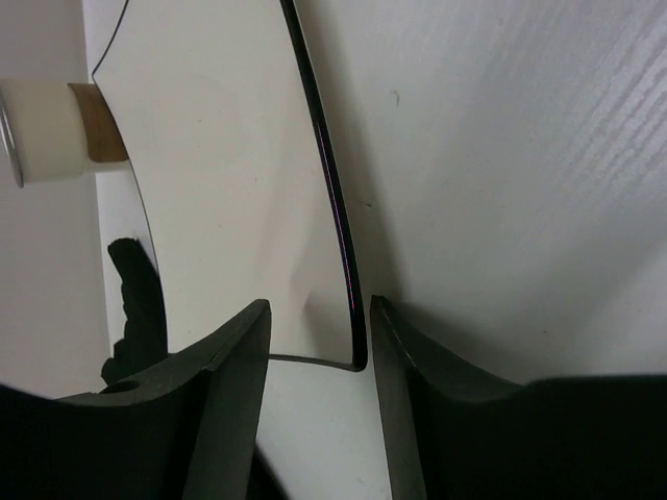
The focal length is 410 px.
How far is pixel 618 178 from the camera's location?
89 millimetres

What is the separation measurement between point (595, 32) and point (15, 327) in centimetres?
71.8

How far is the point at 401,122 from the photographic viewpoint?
0.13 meters

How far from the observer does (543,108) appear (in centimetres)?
9.8

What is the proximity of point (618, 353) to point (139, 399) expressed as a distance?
102 millimetres

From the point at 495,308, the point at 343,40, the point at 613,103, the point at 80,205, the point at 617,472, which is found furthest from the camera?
the point at 80,205

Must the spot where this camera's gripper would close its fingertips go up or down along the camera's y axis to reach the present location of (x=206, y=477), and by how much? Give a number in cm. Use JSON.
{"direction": "down", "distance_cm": 1.9}

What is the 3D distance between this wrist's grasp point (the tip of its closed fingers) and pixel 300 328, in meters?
0.05

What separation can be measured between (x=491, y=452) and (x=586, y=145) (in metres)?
0.08

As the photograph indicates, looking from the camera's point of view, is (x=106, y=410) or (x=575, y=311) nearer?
(x=106, y=410)

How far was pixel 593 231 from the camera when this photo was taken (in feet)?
0.31

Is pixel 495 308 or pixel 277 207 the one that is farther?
pixel 277 207

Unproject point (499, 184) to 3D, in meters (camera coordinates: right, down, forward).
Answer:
(0.044, -0.018, 0.109)

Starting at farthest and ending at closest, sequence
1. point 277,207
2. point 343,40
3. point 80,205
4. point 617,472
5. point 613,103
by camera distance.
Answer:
point 80,205, point 277,207, point 343,40, point 613,103, point 617,472

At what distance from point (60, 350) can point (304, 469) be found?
0.60 meters

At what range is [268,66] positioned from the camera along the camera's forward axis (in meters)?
0.18

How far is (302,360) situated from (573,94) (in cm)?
15.7

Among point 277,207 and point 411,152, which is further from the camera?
point 277,207

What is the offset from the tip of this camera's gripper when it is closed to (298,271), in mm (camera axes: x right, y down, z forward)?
(-12, -11, 41)

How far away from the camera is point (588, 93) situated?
9.0 cm

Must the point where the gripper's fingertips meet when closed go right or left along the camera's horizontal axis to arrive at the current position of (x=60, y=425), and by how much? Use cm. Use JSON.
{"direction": "left", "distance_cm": 2.1}

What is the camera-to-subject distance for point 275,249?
201 mm

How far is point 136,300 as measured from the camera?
37.7 centimetres

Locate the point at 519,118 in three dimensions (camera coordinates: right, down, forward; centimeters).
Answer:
(4.6, -3.4, 10.2)

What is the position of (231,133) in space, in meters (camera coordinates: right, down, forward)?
(-0.054, -0.062, 0.215)

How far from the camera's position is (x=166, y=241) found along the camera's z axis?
1.065 ft

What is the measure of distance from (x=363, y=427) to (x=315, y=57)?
0.15 metres
